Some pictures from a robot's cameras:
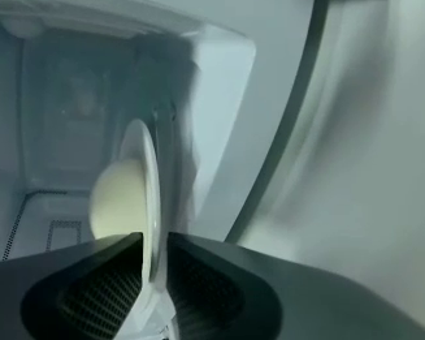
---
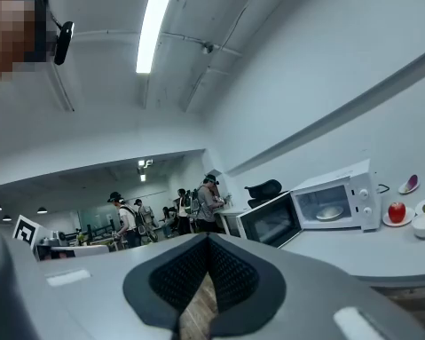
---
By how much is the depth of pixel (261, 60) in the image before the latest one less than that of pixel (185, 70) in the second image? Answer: 200.6cm.
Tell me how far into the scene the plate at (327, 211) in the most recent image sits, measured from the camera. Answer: About 56.9cm.
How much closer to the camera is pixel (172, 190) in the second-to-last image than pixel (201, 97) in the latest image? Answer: 254.7cm.
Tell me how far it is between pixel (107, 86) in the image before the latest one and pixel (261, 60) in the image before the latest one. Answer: About 27.9cm.
